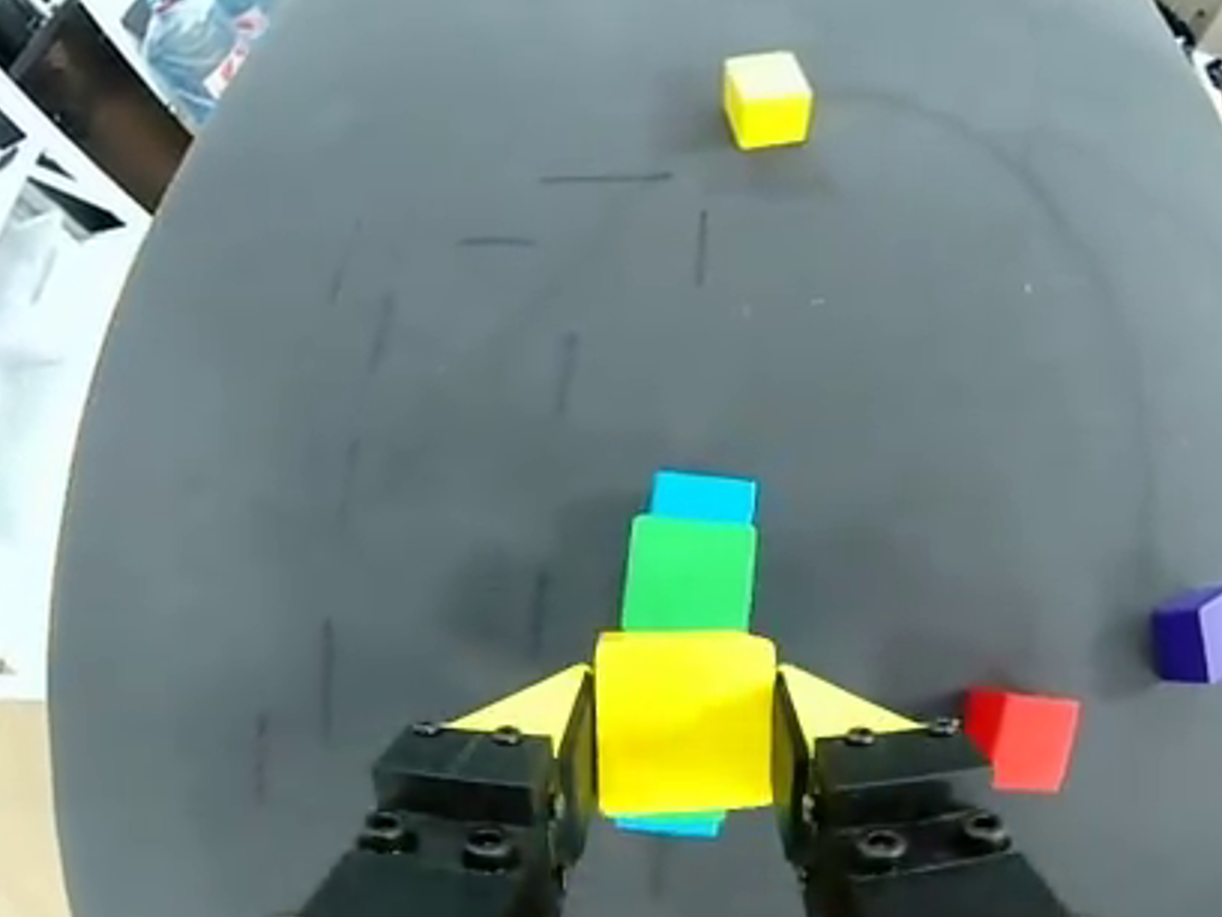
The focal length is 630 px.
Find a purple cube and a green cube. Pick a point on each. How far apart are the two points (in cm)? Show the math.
Purple cube: pixel (1202, 630), depth ~ 16.0 cm
Green cube: pixel (690, 570), depth ~ 14.8 cm
Difference in the image plane ~ 18.8 cm
Depth difference = 16.0 - 14.8 = 1.2 cm
Total distance = sqrt(difference in the image plane**2 + depth difference**2) = sqrt(18.8**2 + 1.2**2) = 18.8 cm
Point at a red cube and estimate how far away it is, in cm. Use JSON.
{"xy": [1022, 729], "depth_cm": 15.7}
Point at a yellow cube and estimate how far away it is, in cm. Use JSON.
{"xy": [768, 94], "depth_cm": 22.9}
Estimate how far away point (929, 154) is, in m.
0.26
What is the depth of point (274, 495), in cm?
22.0
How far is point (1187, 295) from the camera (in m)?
0.23
